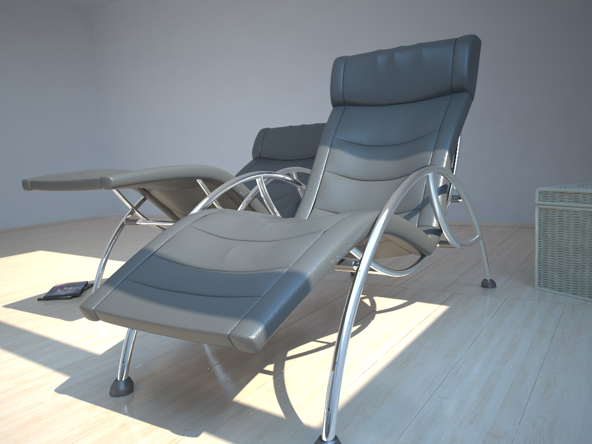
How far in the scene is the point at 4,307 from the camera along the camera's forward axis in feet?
9.13

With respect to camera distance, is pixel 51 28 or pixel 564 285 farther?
pixel 51 28

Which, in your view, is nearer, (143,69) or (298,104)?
(298,104)

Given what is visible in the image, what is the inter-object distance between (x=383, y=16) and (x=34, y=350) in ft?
14.0

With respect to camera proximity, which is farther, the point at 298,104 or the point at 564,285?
the point at 298,104

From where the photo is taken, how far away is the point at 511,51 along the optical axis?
4407 mm

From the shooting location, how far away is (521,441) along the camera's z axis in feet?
4.13

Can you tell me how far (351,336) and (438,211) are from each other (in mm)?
602

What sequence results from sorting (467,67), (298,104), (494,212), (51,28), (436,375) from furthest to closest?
(51,28) → (298,104) → (494,212) → (467,67) → (436,375)

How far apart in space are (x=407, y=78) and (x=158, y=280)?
164 cm

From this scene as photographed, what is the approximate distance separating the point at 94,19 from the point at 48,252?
4.19m

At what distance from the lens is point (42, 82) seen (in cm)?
666

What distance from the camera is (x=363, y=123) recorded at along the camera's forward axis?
8.39 ft

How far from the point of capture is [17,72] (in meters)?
6.38

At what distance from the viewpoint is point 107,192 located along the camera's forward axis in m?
7.54

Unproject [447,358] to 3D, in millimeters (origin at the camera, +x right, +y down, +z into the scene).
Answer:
(528, 476, 1785)

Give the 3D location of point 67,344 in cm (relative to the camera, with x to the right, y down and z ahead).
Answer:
(-95, 51, 214)

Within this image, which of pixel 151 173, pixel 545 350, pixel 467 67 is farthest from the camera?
pixel 467 67

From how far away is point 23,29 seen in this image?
6434mm

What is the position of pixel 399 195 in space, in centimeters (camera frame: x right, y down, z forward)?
(32, -8, 157)

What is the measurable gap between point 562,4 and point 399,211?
10.3 feet

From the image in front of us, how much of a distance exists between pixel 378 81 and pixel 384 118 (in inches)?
8.2

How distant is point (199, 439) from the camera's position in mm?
1352
